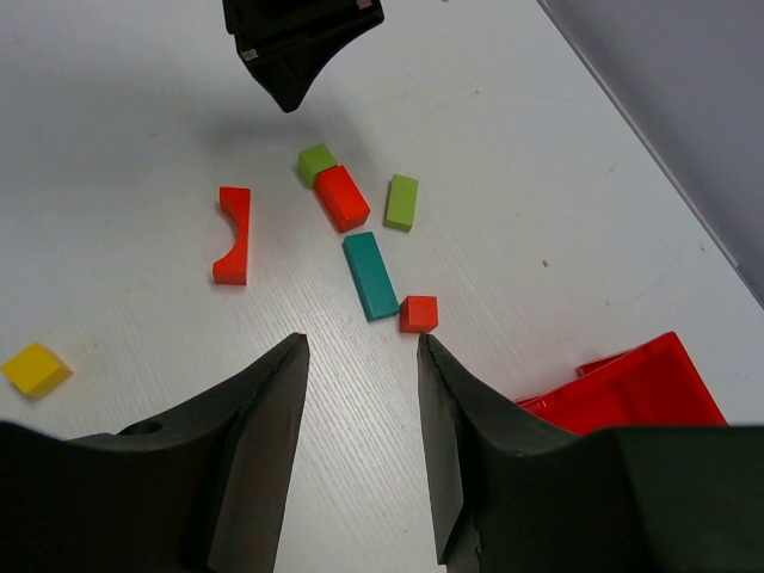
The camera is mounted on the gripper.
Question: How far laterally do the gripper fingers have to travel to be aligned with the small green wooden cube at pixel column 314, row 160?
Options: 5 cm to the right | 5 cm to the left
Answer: 5 cm to the left

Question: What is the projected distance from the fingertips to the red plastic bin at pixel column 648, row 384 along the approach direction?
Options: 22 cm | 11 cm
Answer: 11 cm

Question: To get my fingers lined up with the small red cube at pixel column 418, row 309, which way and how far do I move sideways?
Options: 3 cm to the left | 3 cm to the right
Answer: 3 cm to the right

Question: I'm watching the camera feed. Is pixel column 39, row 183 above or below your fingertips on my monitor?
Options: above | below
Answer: above

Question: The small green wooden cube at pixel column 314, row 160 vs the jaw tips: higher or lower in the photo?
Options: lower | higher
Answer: higher

